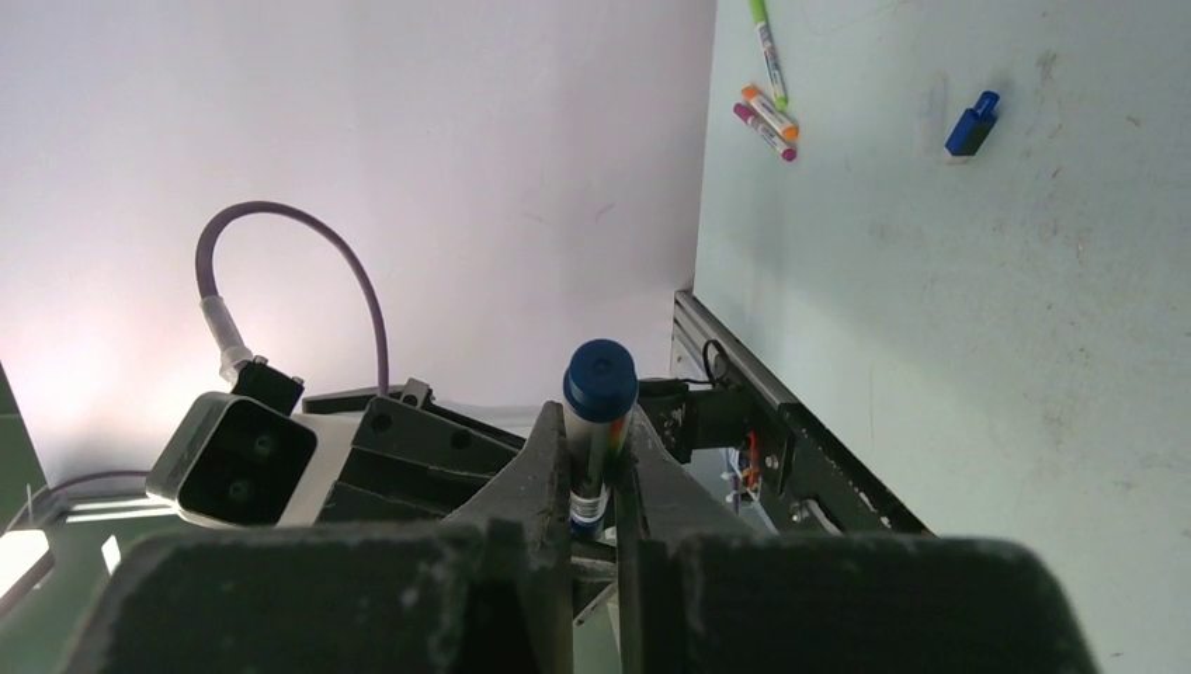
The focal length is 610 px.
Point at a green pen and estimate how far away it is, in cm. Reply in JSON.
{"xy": [767, 52], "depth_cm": 56.5}
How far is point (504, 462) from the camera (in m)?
0.211
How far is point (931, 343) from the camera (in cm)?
37.0
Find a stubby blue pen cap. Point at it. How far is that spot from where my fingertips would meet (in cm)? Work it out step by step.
Where the fingertips would meet: pixel (597, 410), depth: about 14.9 cm
Stubby blue pen cap: pixel (601, 372), depth: about 9.7 cm
Forward = object depth - fingertip depth = 9.7 - 14.9 = -5.2 cm
Right of the fingertips: about 0.1 cm
Down from the fingertips: about -1.2 cm
Straight-line distance = sqrt(forward^2 + right^2 + down^2) = sqrt((-5.2)^2 + 0.1^2 + (-1.2)^2) = 5.3 cm
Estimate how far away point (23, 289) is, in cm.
78.1
